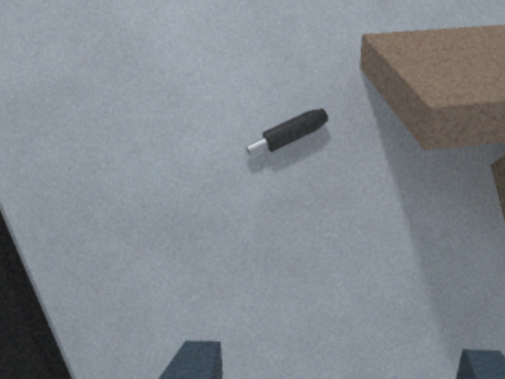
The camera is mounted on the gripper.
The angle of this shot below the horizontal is 73°.
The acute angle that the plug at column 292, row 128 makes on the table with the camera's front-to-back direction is 57°.
